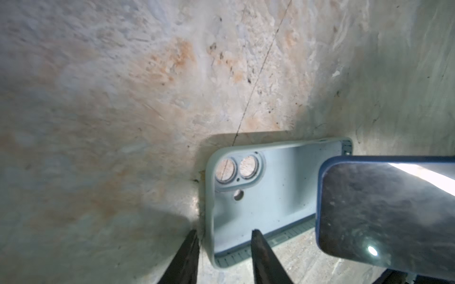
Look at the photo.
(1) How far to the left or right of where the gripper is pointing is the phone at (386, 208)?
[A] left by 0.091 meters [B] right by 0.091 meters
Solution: [B] right by 0.091 meters
